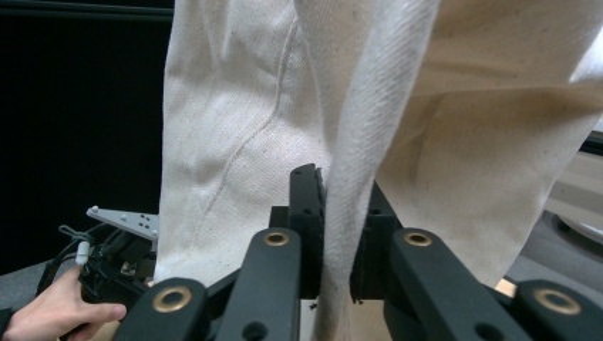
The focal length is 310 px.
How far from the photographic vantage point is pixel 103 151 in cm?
103.6

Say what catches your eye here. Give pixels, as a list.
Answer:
- bag [369, 142]

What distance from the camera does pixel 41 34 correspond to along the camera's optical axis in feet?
2.81

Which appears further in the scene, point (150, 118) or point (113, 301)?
point (150, 118)

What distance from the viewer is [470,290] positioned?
56mm

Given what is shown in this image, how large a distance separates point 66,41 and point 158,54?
0.804 ft

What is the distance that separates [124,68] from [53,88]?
202mm

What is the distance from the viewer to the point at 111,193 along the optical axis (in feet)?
3.61

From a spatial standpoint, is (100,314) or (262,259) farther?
(100,314)

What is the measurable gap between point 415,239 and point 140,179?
122.5 centimetres

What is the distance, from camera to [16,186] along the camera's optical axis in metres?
0.94

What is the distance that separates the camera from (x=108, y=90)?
98.1 cm

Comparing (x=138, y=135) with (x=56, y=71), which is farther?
(x=138, y=135)

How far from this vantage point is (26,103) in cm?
88.7

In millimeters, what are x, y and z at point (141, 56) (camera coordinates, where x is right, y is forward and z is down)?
(-513, 990, -368)

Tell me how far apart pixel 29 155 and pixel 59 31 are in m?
0.38

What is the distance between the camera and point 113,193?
110.1 cm

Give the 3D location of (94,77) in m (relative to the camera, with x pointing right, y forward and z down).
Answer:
(-0.638, 0.949, -0.287)
